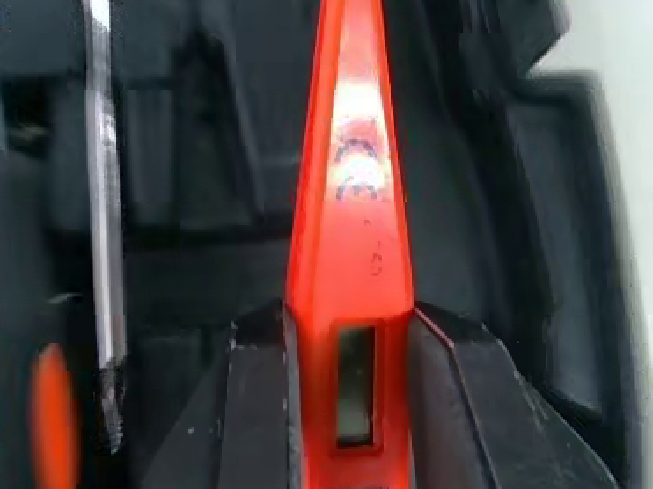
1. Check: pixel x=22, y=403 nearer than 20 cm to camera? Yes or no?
yes
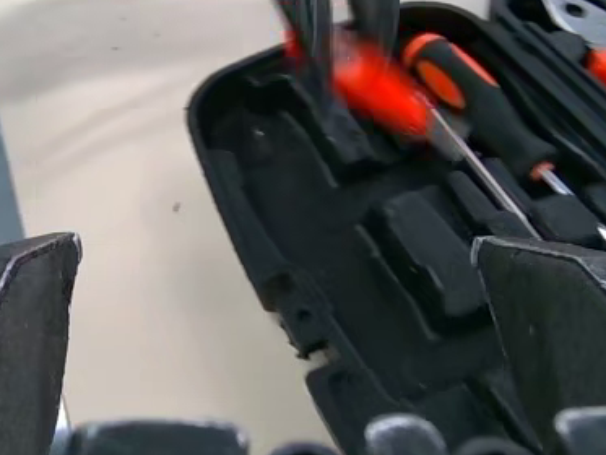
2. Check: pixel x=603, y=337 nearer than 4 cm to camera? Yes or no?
no
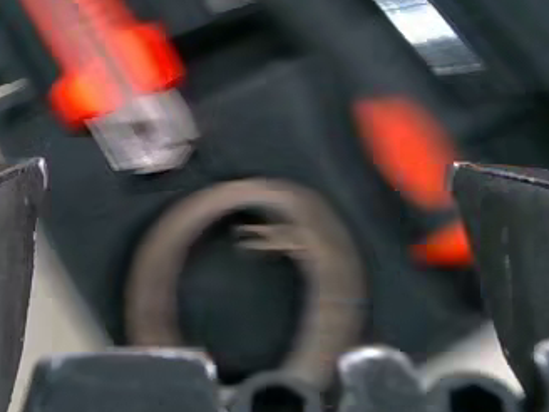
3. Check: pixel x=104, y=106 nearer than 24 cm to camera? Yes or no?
yes
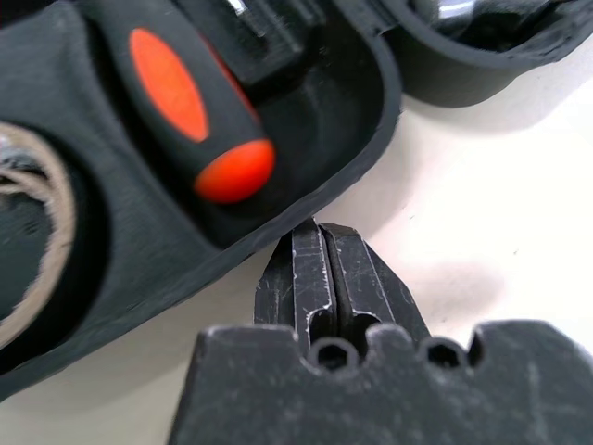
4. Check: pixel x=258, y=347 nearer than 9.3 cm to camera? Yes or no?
yes
